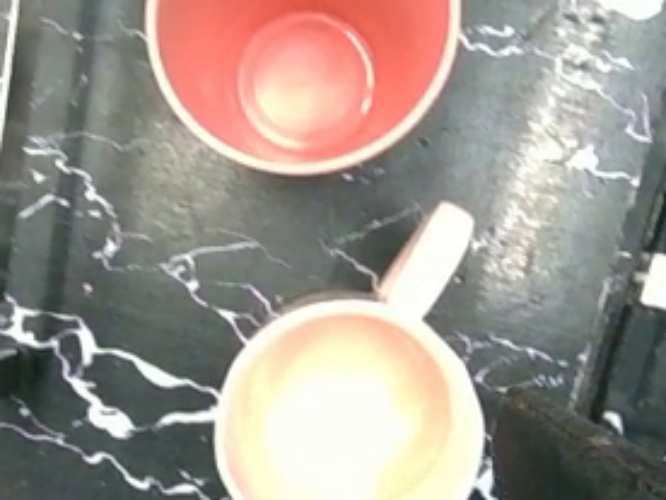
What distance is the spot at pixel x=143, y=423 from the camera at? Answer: 397 millimetres.
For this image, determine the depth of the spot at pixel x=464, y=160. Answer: 397 millimetres.
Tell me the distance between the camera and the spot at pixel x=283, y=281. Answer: 397 millimetres.
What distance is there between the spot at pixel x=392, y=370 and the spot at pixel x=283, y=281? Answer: 58 millimetres.
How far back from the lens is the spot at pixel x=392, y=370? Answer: 384 millimetres.
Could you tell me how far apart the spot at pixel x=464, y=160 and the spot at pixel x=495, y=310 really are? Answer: 63 millimetres.
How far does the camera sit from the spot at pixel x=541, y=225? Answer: 398 millimetres.
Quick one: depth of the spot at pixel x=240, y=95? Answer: 390 millimetres.
